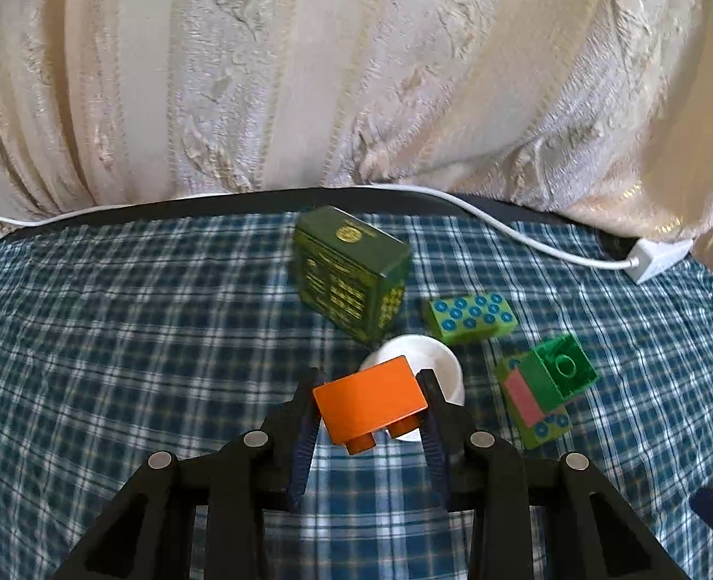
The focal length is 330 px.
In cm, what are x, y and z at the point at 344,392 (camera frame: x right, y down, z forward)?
(-0.4, 3.2, 9.8)

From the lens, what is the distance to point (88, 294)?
224 mm

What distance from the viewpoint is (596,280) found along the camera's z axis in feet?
0.851

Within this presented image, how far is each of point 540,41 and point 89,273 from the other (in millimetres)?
446

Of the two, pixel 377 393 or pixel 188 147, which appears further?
pixel 188 147

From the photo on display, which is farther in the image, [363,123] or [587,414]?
[363,123]

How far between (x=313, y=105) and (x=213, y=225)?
146 millimetres

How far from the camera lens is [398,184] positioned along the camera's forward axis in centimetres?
33.0

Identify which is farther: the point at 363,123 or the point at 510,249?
the point at 510,249

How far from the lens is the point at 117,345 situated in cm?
19.4

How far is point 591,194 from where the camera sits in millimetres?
285

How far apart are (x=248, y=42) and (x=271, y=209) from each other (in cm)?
16.5

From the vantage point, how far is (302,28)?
0.654 feet

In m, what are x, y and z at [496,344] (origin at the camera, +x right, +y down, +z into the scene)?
(0.098, 0.038, 0.211)

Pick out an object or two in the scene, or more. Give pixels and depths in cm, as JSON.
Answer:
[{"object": "orange toy brick", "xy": [369, 403], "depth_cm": 9.5}, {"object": "light green dotted brick", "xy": [470, 317], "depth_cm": 20.9}, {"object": "dark green box", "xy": [349, 280], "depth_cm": 17.8}, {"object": "white cup", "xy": [437, 357], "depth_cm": 17.8}]

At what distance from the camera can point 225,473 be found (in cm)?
6.4

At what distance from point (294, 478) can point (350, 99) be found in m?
0.274

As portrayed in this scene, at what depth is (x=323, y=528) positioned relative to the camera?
13.0 cm
